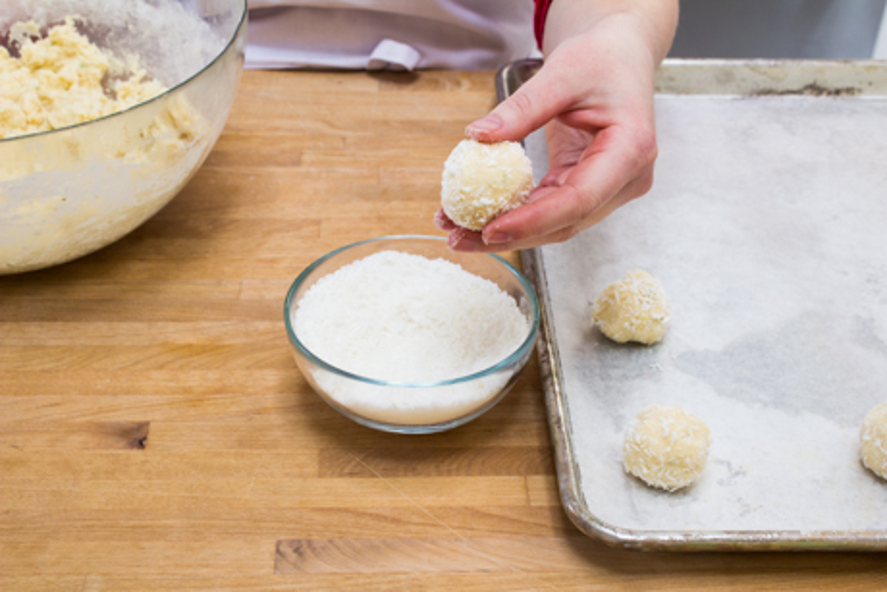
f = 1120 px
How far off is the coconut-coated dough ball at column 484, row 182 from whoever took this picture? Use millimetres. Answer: Roughly 487 mm from the viewpoint.
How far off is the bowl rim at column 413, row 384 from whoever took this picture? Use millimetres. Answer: Roughly 480 mm from the viewpoint.
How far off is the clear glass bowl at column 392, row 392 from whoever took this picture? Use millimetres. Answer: Roughly 489 mm from the viewpoint.
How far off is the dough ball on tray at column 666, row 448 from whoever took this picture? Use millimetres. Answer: Roughly 483 mm from the viewpoint.
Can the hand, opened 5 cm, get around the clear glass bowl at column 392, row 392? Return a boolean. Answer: False
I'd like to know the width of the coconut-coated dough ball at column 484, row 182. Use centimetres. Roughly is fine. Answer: Somewhere near 4 cm.
